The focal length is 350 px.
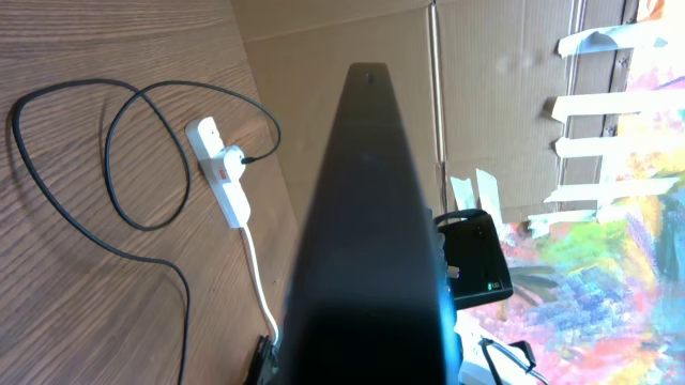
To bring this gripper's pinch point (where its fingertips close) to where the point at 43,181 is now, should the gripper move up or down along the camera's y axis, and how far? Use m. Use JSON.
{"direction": "up", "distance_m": 0.045}

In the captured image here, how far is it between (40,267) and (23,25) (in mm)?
221

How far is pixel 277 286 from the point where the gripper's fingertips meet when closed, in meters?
0.78

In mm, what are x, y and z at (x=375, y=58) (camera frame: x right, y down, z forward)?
(75, -321, 822)

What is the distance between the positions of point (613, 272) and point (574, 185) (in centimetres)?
36.9

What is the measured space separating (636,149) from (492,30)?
1.633 feet

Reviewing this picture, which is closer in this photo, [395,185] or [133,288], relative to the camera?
[395,185]

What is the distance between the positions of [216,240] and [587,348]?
1363mm

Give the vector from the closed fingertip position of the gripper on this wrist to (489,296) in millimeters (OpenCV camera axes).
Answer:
(105, 40, 150)

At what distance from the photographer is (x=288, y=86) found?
0.87 meters

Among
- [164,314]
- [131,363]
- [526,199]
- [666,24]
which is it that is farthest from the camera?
[526,199]

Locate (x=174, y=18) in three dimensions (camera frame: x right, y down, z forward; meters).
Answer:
(-0.273, -0.283, 0.558)

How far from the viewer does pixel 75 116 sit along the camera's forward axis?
1.168ft

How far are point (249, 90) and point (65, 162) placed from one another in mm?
534

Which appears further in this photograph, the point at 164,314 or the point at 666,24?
the point at 666,24

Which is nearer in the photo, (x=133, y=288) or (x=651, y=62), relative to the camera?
(x=133, y=288)

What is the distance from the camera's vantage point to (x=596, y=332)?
1203 millimetres

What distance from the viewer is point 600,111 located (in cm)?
84.3

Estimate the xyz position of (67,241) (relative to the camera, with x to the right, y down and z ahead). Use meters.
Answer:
(-0.265, 0.046, 0.331)

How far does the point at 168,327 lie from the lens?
1.477 feet

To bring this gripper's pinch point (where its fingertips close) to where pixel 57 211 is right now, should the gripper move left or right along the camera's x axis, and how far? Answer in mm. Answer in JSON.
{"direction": "left", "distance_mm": 269}

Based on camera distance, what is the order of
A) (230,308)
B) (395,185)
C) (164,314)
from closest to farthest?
(395,185), (164,314), (230,308)

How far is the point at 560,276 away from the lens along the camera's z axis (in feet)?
3.61

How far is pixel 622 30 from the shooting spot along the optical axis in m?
0.76

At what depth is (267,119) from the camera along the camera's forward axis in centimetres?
90.9

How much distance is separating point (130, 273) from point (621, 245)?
1.25 metres

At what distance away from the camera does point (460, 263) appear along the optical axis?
24.5cm
